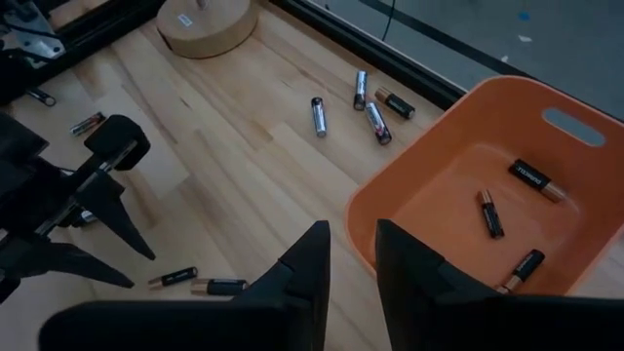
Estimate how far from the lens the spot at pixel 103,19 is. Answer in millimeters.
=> Depth: 496 mm.
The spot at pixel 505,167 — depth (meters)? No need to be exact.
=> The spot at pixel 505,167 sits about 0.30 m away.
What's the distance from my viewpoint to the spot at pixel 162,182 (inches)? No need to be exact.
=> About 14 in from the camera.
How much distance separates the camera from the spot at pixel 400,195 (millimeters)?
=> Looks like 282 mm.
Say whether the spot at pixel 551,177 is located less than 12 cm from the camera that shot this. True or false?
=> False
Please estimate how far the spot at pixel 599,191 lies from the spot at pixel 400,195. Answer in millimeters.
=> About 157 mm.
